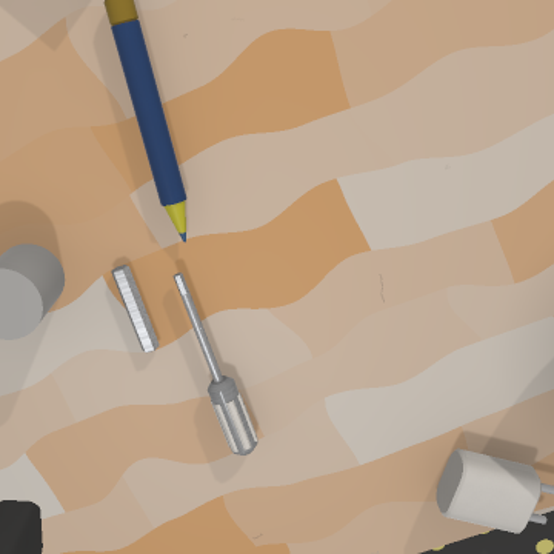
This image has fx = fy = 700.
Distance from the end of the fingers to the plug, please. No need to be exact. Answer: 29 centimetres
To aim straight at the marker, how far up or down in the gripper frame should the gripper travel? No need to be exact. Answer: up by 4 centimetres
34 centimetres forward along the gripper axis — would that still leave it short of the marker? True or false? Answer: false
